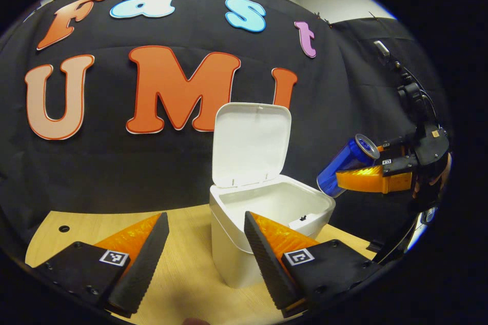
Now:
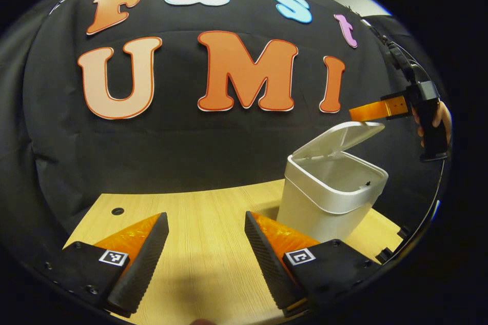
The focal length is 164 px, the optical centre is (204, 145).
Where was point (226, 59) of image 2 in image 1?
[156, 76]
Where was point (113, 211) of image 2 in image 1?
[60, 228]
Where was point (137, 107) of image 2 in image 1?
[69, 128]
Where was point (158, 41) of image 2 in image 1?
[91, 59]
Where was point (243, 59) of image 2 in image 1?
[175, 76]
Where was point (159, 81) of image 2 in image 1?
[91, 102]
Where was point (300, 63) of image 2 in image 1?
[243, 77]
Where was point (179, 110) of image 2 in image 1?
[108, 132]
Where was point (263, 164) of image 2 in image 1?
[201, 187]
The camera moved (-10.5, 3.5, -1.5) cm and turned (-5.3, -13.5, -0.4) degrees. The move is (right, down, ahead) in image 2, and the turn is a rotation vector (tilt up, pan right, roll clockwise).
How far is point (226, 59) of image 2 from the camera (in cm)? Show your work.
In image 1: (156, 76)
Lens distortion: too large to triangulate
Estimated depth: about 44.9 cm
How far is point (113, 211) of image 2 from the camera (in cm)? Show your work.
In image 1: (60, 228)
Lens distortion: too large to triangulate
Estimated depth: about 51.3 cm
